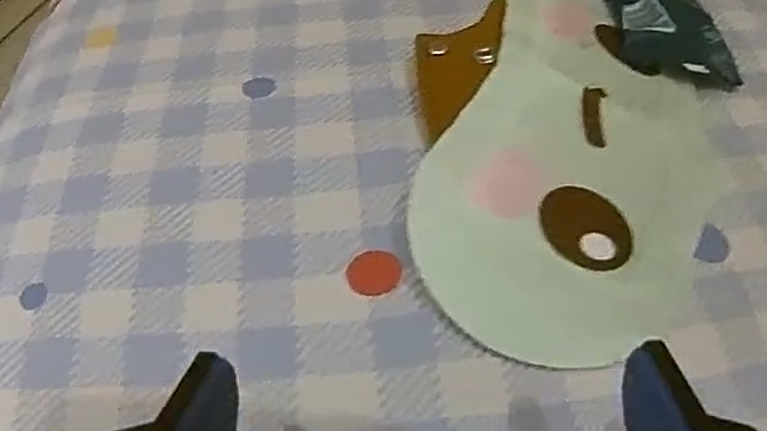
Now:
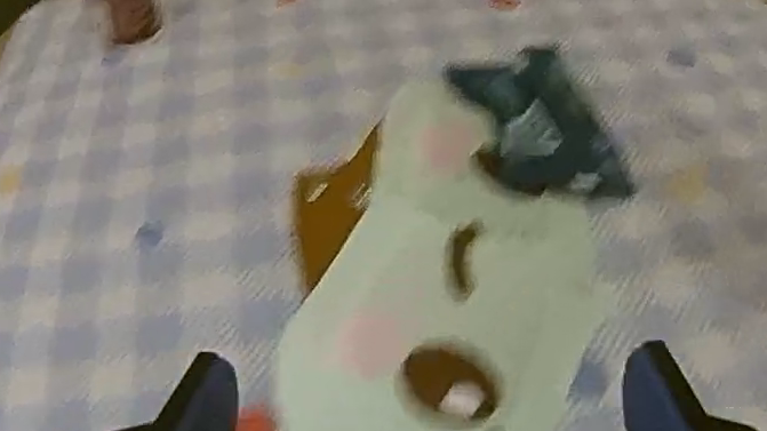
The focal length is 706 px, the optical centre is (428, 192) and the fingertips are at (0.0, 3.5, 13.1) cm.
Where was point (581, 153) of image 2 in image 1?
[695, 40]
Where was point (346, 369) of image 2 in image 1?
[482, 206]
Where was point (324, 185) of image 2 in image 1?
[447, 44]
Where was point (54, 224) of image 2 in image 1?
[153, 75]
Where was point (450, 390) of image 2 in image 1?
[585, 236]
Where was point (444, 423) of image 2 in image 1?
[580, 264]
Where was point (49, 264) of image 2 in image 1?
[148, 111]
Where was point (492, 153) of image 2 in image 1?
[614, 27]
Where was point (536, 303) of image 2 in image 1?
[661, 166]
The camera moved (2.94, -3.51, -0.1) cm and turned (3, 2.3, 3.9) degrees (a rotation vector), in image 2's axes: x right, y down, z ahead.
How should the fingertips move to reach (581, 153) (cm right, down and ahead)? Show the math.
Same point in image 1: (695, 40)
Lens distortion: too large to triangulate
Depth by eye ≈ 25.1 cm
Right of the camera = (x - centre x) * depth / focal length = (581 - 428) * 25.1 / 706 = 5.4 cm
Down from the camera = (y - centre y) * depth / focal length = (153 - 192) * 25.1 / 706 = -1.4 cm
From the fingertips = (right, down, depth) - fingertips = (5.4, -1.4, 25.1) - (0.0, 3.5, 13.1) = (5.4, -4.9, 12.0) cm
Is that point where the fingertips would close? no
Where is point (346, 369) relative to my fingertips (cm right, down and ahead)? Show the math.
Same point in image 1: (482, 206)
Lens distortion: small
Corrected for the turn = (482, 206) rotated by (-3, -2.3, -3.9) degrees = (456, 240)
Shift in y = 240 - 369 = -129 px
Pixels from centre = 240 - 192 = 48 px
Depth = (focal length * move down - pixels from centre * move ahead) / shift = (706 * (-3.51) - 48 * (-0.1)) / (-129) = (-2478.06 - (-4.8)) / (-129) = -2473.26 / (-129) = 19.2 cm
Right of the camera ≈ -2.3 cm
Down from the camera ≈ 5.0 cm
From the fingertips = (right, down, depth) - fingertips = (-2.3, 5.0, 19.2) - (0.0, 3.5, 13.1) = (-2.3, 1.5, 6.1) cm
Is that point where the fingertips would close? no
